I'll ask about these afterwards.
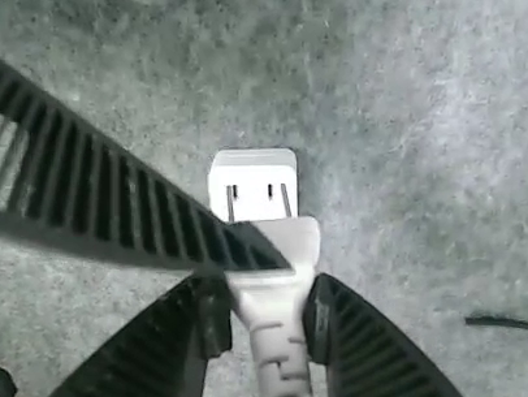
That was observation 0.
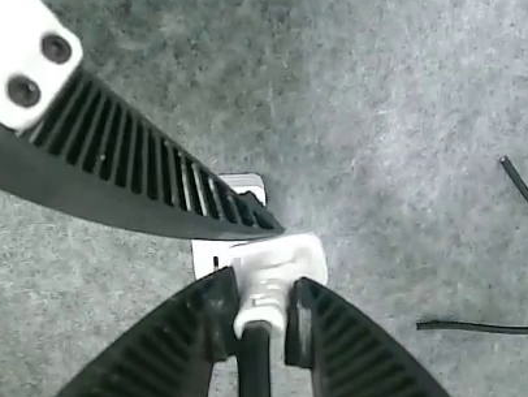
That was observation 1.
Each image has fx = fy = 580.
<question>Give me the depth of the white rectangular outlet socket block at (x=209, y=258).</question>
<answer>23.5cm</answer>
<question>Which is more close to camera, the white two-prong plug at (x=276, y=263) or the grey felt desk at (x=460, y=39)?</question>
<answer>the white two-prong plug</answer>
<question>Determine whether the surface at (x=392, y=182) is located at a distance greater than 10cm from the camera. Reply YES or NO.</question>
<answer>YES</answer>
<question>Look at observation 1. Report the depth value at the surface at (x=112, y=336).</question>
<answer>26.2cm</answer>
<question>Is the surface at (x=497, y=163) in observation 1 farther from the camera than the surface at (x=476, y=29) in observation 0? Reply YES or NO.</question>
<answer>YES</answer>
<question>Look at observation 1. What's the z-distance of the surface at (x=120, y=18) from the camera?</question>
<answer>22.0cm</answer>
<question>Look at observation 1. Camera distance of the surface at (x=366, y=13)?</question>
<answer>22.6cm</answer>
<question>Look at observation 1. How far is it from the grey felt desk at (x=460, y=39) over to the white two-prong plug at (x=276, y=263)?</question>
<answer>14.3cm</answer>
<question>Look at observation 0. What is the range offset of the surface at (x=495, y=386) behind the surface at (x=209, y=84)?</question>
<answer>5.2cm</answer>
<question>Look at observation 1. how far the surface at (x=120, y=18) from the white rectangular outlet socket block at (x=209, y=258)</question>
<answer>9.6cm</answer>
